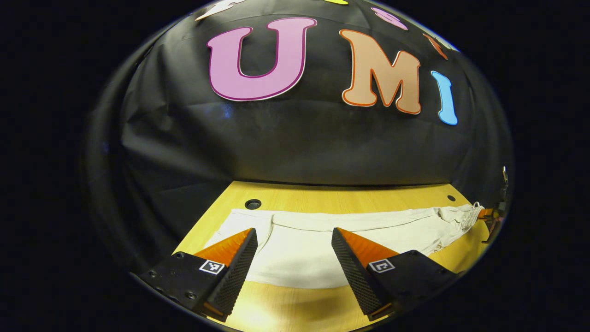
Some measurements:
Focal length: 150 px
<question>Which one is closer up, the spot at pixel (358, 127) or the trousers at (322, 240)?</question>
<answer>It looks like the trousers at (322, 240) is nearer.</answer>
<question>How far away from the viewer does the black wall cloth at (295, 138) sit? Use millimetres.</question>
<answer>About 400 millimetres.</answer>
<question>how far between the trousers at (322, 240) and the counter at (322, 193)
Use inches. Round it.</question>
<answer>Somewhere around 8 inches.</answer>
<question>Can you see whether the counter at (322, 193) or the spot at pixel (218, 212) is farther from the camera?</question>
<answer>It's the counter at (322, 193).</answer>
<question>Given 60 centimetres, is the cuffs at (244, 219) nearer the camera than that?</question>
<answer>yes</answer>
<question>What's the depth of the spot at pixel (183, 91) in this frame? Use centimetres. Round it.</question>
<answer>I'd say 30 centimetres.</answer>
